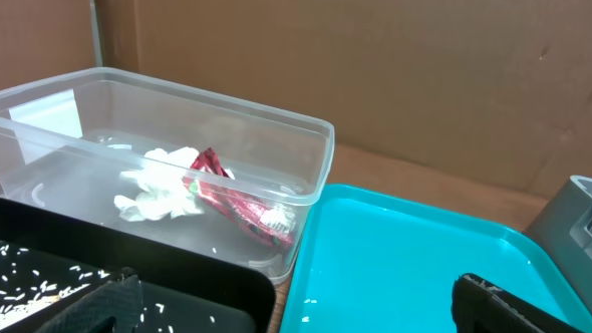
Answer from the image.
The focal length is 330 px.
Between pixel (411,121) and pixel (348,270), the one closer to the camera is pixel (348,270).
Between pixel (316,213) and the brown cardboard wall @ (379,71), the one closer to the camera is pixel (316,213).
Between pixel (447,12) and pixel (25,296), the one closer to the camera is pixel (25,296).
Between pixel (580,173) and pixel (105,224), the one closer to the camera is pixel (105,224).
